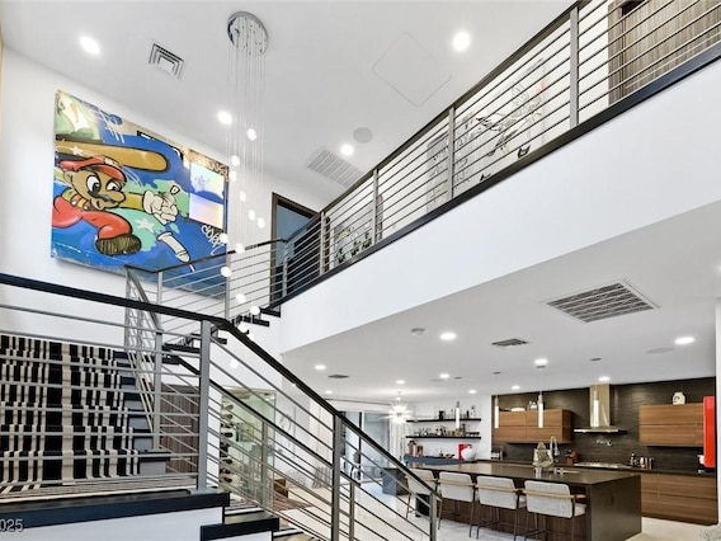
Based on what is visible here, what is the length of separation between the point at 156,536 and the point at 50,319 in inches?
179

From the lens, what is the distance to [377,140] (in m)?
8.31

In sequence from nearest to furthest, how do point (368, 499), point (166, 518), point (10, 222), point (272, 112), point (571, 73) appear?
1. point (166, 518)
2. point (571, 73)
3. point (10, 222)
4. point (272, 112)
5. point (368, 499)

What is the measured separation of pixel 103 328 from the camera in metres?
6.30

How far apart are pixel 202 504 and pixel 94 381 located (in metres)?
2.51

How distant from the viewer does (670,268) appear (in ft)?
12.0

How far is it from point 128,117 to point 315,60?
2949 mm

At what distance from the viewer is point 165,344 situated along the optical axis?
4.82m

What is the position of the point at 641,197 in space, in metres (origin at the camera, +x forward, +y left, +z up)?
(2.96, -1.65, 0.43)

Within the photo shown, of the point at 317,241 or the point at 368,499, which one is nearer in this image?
the point at 317,241

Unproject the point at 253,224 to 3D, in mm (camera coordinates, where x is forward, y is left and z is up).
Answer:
(8694, 1854, 801)

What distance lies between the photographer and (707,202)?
8.72 feet

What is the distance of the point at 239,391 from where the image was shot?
8006mm

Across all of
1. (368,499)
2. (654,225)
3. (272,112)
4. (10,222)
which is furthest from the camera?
(368,499)

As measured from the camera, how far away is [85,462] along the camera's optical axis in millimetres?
3325

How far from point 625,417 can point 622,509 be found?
12.7 ft

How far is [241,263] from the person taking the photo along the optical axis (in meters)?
8.35

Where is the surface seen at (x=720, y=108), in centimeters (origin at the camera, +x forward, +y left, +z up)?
(262, -186, 84)

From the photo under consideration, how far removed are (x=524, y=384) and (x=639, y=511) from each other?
11.4 ft

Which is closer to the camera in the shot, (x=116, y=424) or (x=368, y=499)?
(x=116, y=424)

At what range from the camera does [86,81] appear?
22.6 ft

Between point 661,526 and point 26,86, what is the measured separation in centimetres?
1194

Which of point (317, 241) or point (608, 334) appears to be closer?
point (608, 334)
